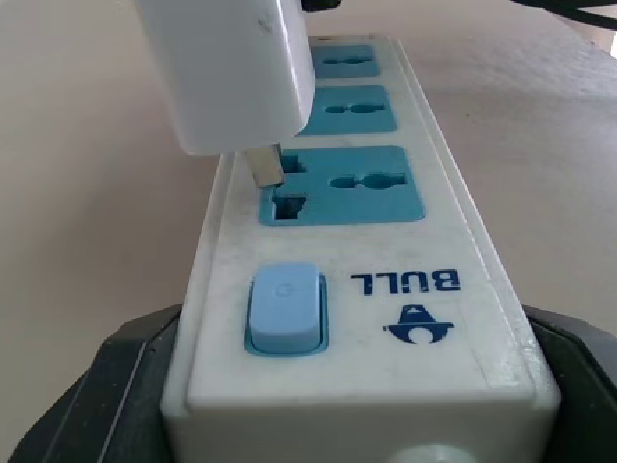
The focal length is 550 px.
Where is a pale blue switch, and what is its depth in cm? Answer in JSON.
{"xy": [287, 307], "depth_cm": 8.8}
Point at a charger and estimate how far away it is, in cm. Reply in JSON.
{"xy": [219, 38], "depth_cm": 8.5}
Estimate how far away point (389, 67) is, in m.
0.185
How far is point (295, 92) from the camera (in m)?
0.094
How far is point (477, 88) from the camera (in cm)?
25.3
